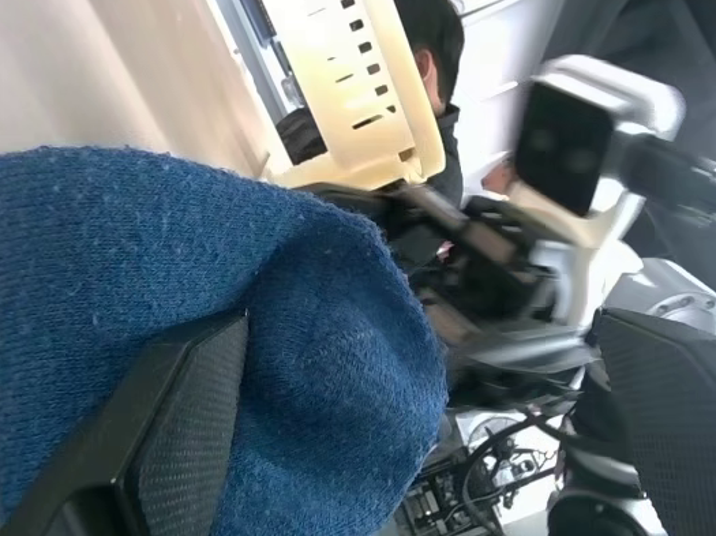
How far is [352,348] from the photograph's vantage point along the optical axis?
0.347 ft

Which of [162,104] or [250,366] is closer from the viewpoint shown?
[250,366]

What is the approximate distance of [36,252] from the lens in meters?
0.07

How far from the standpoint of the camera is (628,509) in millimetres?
283

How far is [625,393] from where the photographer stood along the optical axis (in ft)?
0.29

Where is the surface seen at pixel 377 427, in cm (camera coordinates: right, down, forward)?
(0.4, 3.2, 10.6)

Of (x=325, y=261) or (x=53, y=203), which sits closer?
(x=53, y=203)

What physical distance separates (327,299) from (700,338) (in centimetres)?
6.5

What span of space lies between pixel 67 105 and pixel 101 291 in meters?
0.08

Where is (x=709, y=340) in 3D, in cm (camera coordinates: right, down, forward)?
(5.1, 1.1, 7.6)

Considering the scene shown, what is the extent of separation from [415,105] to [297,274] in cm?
13.9

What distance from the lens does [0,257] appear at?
74mm

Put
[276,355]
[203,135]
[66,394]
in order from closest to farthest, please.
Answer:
1. [66,394]
2. [276,355]
3. [203,135]

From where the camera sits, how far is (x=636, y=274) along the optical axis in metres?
0.27

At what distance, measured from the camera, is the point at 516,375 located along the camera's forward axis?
0.511 ft

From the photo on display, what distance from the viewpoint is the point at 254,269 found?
0.344 feet

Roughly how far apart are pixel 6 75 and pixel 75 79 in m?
0.03

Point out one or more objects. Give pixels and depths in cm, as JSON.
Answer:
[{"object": "sock", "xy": [139, 248], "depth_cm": 8.4}]
